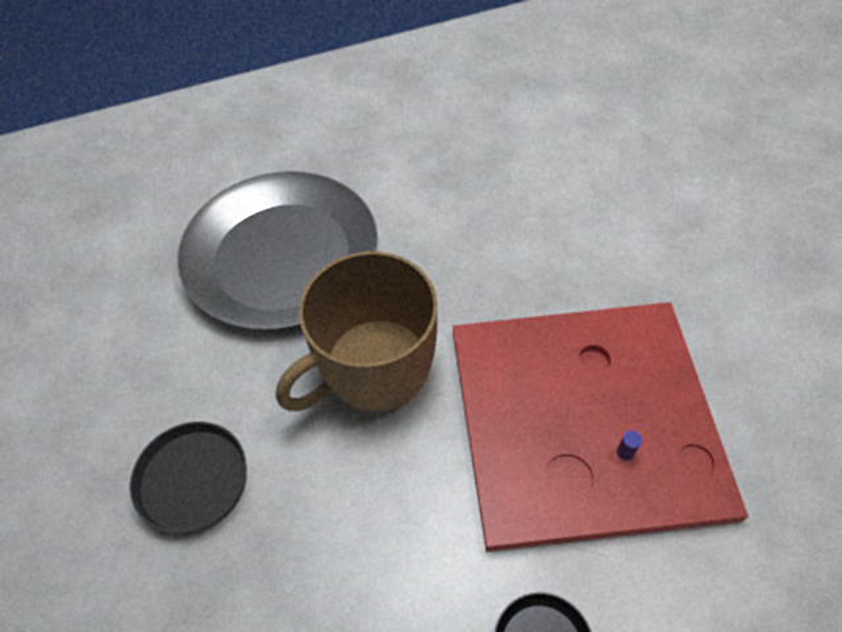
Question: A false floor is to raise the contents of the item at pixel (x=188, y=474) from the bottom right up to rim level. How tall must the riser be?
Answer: Approx. 11 mm

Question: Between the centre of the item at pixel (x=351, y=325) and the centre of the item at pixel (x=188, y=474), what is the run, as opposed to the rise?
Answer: Approx. 162 mm

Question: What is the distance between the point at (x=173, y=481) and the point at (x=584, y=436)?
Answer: Approx. 300 mm

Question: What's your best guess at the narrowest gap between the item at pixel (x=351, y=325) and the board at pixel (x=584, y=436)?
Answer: Approx. 19 mm

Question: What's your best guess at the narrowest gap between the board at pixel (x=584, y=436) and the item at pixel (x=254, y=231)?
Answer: Approx. 83 mm

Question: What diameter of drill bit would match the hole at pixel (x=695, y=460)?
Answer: Approx. 25 mm

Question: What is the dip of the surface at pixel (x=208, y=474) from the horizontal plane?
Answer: Approx. 0°

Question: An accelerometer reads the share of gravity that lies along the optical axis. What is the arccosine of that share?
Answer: Approx. 33°

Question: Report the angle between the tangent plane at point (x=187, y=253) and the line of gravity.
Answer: Approx. 57°

